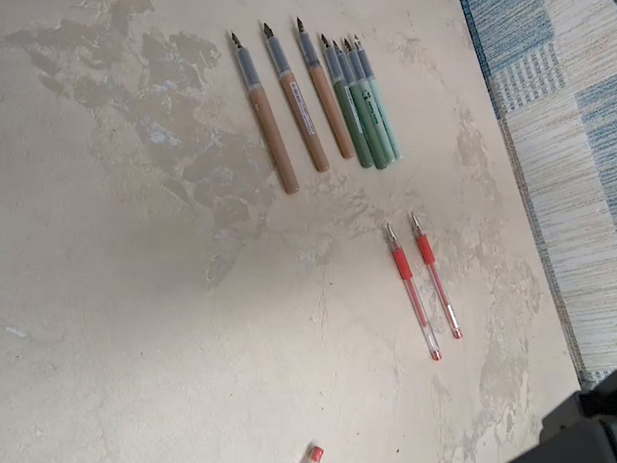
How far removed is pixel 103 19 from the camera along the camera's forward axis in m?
0.329

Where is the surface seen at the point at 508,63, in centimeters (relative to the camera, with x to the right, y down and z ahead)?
(32.3, -25.2, 72.1)

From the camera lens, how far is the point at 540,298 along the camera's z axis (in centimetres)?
64.7

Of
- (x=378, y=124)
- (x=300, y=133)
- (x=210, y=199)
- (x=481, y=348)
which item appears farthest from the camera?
(x=481, y=348)

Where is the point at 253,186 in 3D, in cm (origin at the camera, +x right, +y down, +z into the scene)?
(-3.9, -3.1, 36.9)

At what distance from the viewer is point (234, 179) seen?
14.15 inches

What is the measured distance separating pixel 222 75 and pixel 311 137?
0.273ft

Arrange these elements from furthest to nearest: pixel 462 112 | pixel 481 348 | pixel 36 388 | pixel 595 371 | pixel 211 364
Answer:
pixel 595 371
pixel 462 112
pixel 481 348
pixel 211 364
pixel 36 388

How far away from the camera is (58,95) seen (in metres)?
0.298

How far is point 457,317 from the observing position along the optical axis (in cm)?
49.1

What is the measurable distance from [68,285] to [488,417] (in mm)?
433

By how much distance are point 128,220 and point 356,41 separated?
1.003 feet

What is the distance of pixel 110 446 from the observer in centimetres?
26.3

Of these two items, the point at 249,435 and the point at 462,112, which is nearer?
the point at 249,435

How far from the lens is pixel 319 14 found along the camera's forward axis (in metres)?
0.473

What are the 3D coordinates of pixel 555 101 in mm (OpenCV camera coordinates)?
(382, -188, 681)

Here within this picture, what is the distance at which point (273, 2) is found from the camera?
1.428 ft

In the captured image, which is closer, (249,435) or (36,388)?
(36,388)

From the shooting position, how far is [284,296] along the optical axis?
35.9cm

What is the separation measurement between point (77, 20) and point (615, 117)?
66.0 cm

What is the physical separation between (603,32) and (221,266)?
624 millimetres

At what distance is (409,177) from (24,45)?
0.342 meters
